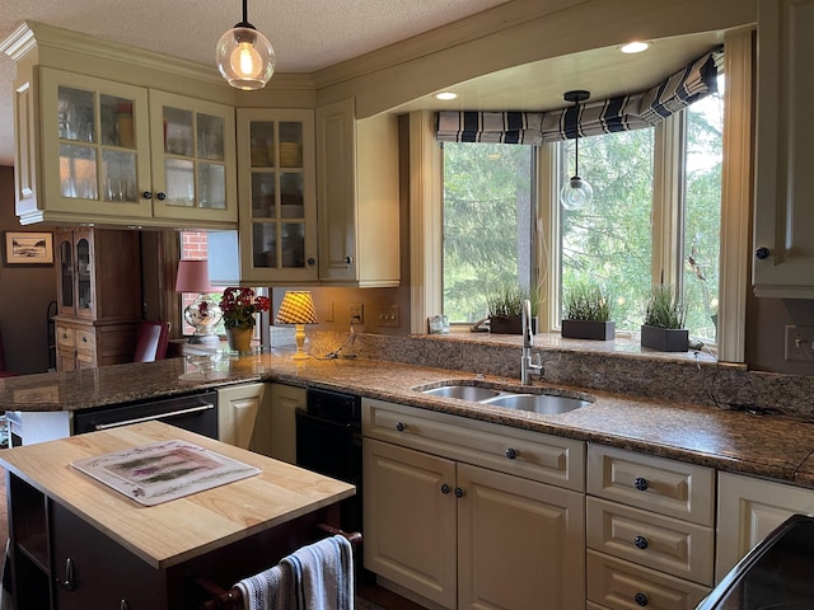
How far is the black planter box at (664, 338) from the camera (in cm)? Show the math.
Edge pixels: (640, 336), (689, 342)
True size: about 19.2 cm
Apparent size = sqrt((689 - 640)^2 + (342 - 336)^2) = 49 px
Focal length: about 620 px
Distance from the camera = focal length * true size / apparent size = 620 * 19.2 / 49 = 242.9 cm
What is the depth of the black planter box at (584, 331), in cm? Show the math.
Edge pixels: (561, 329), (615, 331)
True size: about 24.2 cm
Apparent size = sqrt((615 - 561)^2 + (331 - 329)^2) = 54 px
Distance from the camera = focal length * true size / apparent size = 620 * 24.2 / 54 = 277.9 cm
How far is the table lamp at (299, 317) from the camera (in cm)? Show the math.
Edge pixels: (306, 291), (293, 358)
True size: about 36.8 cm
Apparent size = sqrt((306 - 293)^2 + (358 - 291)^2) = 68 px
Distance from the camera = focal length * true size / apparent size = 620 * 36.8 / 68 = 335.5 cm
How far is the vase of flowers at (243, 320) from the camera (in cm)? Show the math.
Edge pixels: (244, 287), (244, 354)
True size: about 37.8 cm
Apparent size = 354 - 287 = 67 px
Distance from the camera = focal length * true size / apparent size = 620 * 37.8 / 67 = 349.8 cm
